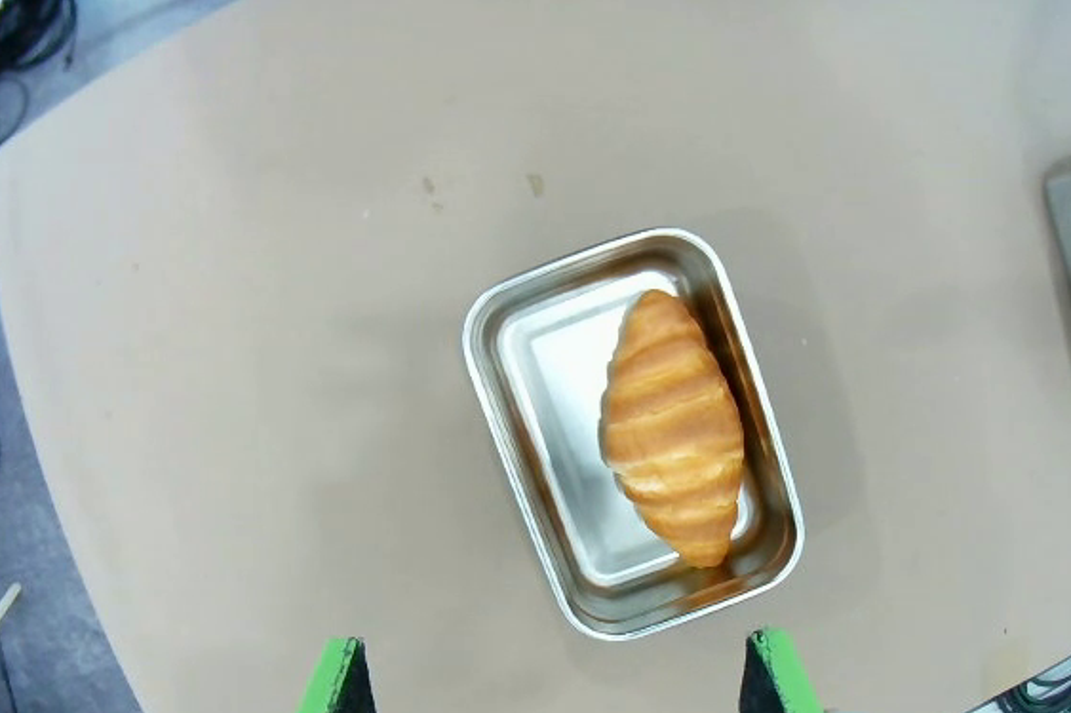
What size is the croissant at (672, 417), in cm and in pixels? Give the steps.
True size ≈ 12.7 cm
Edges: (672, 297), (672, 546)
Size in the image = 546 - 297 = 249 px
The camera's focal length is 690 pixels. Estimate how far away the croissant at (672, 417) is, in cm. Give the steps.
Depth = focal length * true size / size in the image = 690 * 12.7 / 249 = 35.2 cm
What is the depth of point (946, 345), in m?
0.352
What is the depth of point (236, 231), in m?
0.361
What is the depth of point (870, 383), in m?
0.359
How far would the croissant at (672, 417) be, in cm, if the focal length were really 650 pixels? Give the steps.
Depth = focal length * true size / size in the image = 650 * 12.7 / 249 = 33.2 cm
